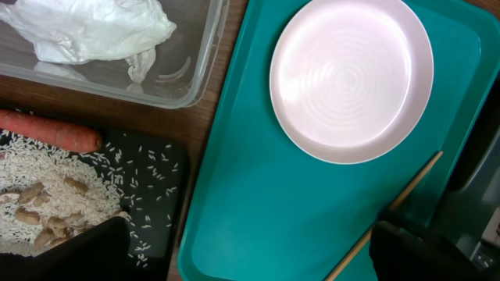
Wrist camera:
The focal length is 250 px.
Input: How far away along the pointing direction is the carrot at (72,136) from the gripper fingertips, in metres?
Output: 0.150 metres more.
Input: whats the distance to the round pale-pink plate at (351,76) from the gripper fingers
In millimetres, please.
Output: Something like 250 millimetres.
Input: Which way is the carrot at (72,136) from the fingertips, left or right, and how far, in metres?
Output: It's 0.173 metres left.
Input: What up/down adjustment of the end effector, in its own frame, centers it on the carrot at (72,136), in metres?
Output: Move 0.031 metres down.
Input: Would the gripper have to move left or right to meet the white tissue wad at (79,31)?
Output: Hmm, left.
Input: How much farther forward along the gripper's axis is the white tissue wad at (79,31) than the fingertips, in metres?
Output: Around 0.166 metres forward.
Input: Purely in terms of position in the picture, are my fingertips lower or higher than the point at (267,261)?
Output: In the picture, the fingertips appear higher than the point at (267,261).
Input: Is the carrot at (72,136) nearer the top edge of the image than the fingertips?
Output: Yes.
